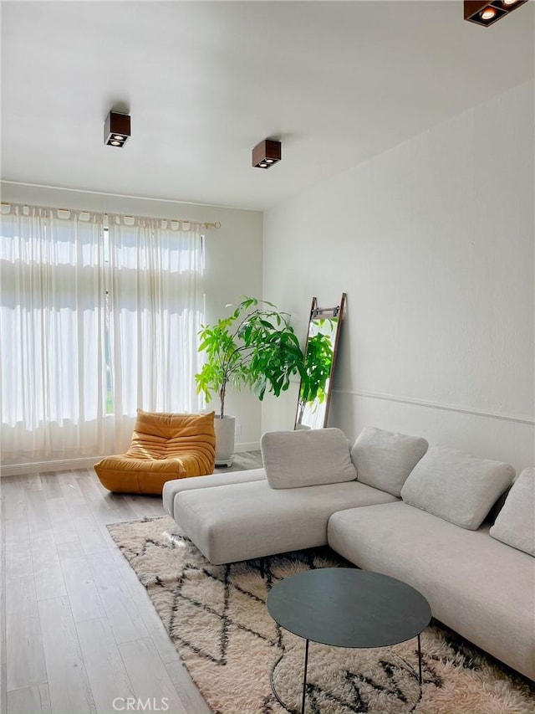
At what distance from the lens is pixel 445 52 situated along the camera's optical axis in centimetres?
266

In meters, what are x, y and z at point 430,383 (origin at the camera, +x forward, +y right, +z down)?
(3.81, 1.12, 0.18)

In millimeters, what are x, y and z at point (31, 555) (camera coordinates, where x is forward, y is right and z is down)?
(3377, -1437, 1206)

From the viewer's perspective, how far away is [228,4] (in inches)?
90.4

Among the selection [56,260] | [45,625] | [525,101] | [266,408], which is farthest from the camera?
[266,408]

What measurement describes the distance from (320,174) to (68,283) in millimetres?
2594

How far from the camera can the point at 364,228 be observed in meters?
4.51

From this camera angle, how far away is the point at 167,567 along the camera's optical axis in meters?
3.18

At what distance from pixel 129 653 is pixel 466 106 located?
3.46 metres

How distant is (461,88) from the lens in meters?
3.10

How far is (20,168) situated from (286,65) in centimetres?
282

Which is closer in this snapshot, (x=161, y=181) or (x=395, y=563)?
(x=395, y=563)

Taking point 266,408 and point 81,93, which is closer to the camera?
point 81,93

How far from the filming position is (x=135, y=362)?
18.6 feet

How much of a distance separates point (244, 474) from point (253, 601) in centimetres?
117

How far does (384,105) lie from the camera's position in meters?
3.33

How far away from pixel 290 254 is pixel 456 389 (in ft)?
8.70

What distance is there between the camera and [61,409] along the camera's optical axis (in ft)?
17.6

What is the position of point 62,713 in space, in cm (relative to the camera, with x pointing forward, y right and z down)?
(198, -73, 127)

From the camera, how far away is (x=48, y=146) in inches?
159

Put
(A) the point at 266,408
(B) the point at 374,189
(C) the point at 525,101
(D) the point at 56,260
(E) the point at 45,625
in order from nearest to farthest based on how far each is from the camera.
1. (E) the point at 45,625
2. (C) the point at 525,101
3. (B) the point at 374,189
4. (D) the point at 56,260
5. (A) the point at 266,408

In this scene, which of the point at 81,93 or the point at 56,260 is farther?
the point at 56,260

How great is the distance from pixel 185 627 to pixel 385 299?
273 centimetres
